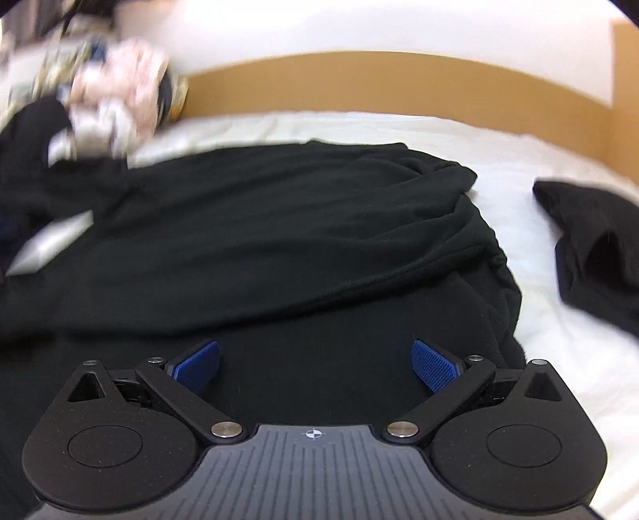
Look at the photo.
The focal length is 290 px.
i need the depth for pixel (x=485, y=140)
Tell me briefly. Seen from the camera, pixel (x=485, y=140) lies at a depth of 27.3 in.
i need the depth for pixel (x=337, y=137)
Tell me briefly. Seen from the camera, pixel (x=337, y=137) lies at a depth of 27.0 in.
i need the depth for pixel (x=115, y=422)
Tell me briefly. Seen from the camera, pixel (x=115, y=422) lies at a depth of 2.1 in.
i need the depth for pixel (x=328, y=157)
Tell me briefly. Seen from the camera, pixel (x=328, y=157) lies at a depth of 18.7 in.
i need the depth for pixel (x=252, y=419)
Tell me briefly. Seen from the camera, pixel (x=252, y=419) lies at a depth of 5.8 in.
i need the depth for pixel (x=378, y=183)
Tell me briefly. Seen from the camera, pixel (x=378, y=183) lies at a depth of 15.5 in.
